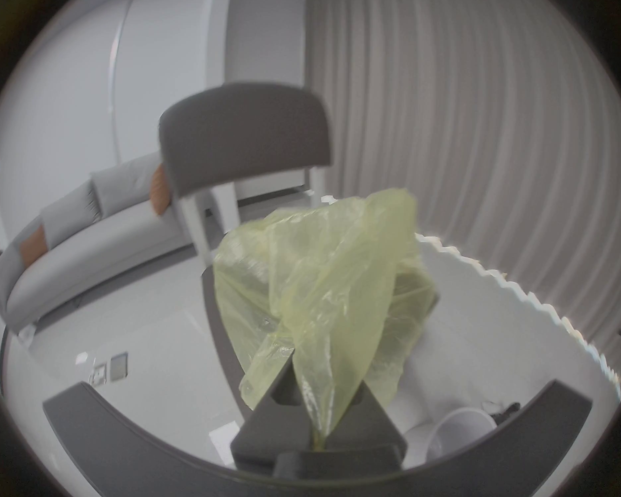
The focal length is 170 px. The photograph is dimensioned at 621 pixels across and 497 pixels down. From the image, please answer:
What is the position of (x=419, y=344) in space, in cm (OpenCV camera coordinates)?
(45.8, 40.5, 58.3)

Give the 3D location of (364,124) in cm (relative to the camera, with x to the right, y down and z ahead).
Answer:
(49.0, -113.4, 131.2)

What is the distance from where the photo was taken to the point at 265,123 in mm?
297

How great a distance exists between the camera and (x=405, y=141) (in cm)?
110.3

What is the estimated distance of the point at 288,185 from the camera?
7.167ft

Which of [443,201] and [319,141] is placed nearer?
[319,141]

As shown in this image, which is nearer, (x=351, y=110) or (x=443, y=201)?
(x=443, y=201)

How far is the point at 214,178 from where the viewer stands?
0.288m

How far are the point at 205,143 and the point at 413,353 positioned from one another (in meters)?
0.915

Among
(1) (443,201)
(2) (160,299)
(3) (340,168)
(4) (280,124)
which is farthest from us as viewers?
(3) (340,168)

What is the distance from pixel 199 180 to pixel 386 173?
4.774 feet

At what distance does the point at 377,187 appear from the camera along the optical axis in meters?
1.464

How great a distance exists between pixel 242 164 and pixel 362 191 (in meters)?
1.496

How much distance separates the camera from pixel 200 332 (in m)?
0.650

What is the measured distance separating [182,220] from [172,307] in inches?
21.02

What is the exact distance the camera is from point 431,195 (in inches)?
43.09

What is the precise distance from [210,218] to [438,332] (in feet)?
6.559

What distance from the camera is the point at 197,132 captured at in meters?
0.237

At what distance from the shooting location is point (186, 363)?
51.8 cm

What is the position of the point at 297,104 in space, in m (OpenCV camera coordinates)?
(-0.029, -0.324, 0.316)

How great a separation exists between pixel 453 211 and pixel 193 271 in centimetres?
183.8

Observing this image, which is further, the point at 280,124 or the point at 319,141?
the point at 319,141

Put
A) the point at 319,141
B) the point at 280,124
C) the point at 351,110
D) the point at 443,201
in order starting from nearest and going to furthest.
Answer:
the point at 280,124 → the point at 319,141 → the point at 443,201 → the point at 351,110
